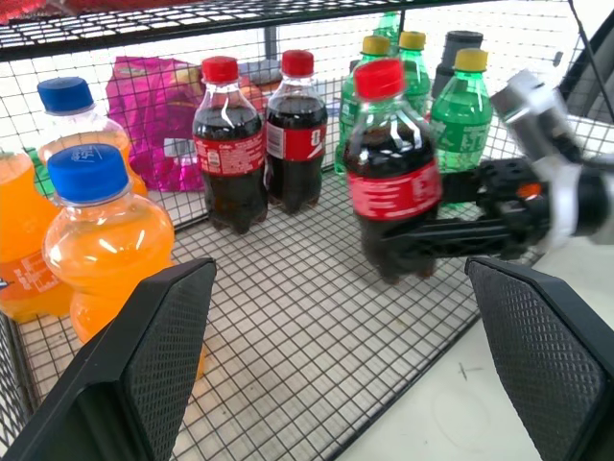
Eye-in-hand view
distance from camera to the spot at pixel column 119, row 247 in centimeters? 16.9 centimetres.
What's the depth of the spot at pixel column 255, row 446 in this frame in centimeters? 21.5 centimetres.
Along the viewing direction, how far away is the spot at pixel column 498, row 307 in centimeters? 8.9 centimetres.
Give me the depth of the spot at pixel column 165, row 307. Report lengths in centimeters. 7.3 centimetres.
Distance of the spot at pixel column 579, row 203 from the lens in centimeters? 23.3 centimetres.
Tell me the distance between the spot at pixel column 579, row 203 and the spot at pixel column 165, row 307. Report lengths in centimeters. 25.6 centimetres.
